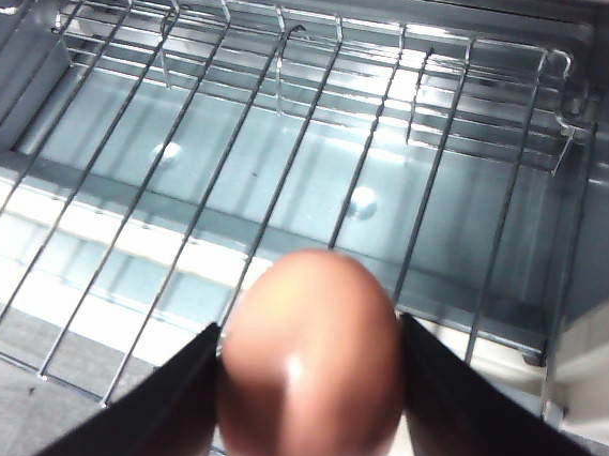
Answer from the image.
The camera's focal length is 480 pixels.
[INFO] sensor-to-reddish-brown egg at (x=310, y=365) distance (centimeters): 10
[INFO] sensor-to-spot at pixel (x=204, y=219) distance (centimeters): 21
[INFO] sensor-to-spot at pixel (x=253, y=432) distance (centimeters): 10
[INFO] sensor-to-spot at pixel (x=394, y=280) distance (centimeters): 20
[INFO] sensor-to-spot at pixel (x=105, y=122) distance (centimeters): 26
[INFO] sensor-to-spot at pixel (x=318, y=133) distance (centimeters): 24
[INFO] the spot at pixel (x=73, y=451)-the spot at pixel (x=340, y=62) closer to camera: spot at pixel (x=73, y=451)
